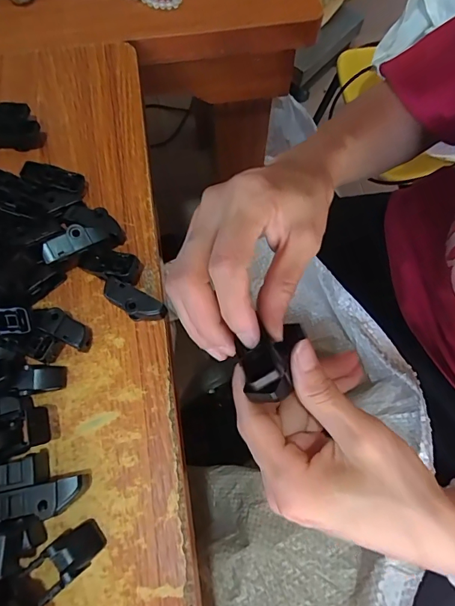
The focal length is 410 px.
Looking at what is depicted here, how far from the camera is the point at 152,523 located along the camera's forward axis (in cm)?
25.4

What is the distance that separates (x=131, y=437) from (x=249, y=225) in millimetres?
166

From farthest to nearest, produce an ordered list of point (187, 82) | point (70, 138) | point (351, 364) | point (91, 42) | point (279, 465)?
point (187, 82)
point (91, 42)
point (70, 138)
point (351, 364)
point (279, 465)

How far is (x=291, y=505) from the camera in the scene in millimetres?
183

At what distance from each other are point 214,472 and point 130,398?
0.199 metres

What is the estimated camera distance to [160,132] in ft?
3.408

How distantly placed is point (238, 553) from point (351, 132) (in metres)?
0.341

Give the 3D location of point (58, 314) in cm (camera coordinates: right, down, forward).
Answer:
(-11.7, 0.7, 28.1)

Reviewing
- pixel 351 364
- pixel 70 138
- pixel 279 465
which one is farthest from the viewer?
pixel 70 138

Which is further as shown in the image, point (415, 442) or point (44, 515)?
point (415, 442)

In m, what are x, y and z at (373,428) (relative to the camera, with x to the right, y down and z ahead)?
(0.067, 0.057, 0.189)

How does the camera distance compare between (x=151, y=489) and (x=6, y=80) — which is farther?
(x=6, y=80)

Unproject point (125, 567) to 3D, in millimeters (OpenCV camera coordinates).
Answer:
(-59, 153, 246)

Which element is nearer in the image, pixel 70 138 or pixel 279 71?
pixel 70 138

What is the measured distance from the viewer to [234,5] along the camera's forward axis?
41.1 cm

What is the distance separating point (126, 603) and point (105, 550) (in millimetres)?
30

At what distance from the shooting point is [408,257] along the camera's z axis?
0.379 metres

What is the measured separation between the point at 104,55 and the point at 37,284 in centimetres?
25.2

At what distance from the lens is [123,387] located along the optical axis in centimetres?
28.2

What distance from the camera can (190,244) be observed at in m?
0.197

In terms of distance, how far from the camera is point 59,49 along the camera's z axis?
1.279 ft

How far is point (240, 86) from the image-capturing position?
1.608 ft

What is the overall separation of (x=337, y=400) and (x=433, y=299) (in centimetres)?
20.5
